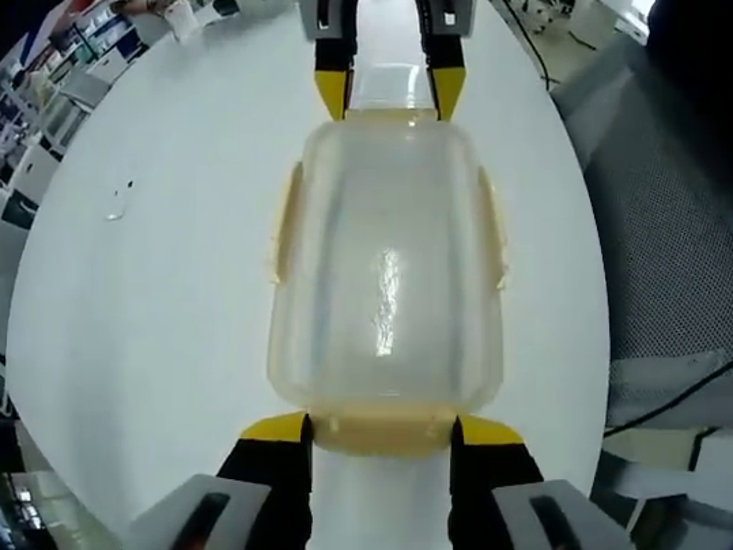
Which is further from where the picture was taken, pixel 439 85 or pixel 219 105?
pixel 219 105

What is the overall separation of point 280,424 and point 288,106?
13.49 inches

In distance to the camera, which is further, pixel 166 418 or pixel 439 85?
pixel 166 418

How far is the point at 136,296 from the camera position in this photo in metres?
0.242

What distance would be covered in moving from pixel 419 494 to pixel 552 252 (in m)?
0.233

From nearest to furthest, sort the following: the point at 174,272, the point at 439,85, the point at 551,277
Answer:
the point at 439,85 < the point at 551,277 < the point at 174,272

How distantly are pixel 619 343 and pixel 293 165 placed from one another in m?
0.373

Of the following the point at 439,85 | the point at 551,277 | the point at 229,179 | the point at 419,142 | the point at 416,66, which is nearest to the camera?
the point at 439,85

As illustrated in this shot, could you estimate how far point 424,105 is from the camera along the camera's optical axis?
0.287 meters

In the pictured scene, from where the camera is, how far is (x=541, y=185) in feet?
0.795

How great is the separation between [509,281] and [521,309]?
0.084 ft

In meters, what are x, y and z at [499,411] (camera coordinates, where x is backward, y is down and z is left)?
(-0.183, 0.103, -0.100)

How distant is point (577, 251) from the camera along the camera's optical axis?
0.714 ft

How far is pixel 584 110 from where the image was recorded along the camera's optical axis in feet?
0.860

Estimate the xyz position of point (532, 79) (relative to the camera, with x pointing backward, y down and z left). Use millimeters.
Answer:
(-307, -300, -245)

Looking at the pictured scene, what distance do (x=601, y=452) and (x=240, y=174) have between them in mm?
460

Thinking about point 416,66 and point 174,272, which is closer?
point 174,272

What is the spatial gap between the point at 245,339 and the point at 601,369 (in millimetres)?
311

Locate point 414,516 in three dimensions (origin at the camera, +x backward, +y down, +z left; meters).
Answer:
(-0.162, 0.185, -0.033)

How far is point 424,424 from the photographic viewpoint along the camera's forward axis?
105 millimetres

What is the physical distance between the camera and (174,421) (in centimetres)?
19.8

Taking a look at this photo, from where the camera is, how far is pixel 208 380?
0.209m

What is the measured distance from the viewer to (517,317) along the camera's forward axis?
0.671 ft
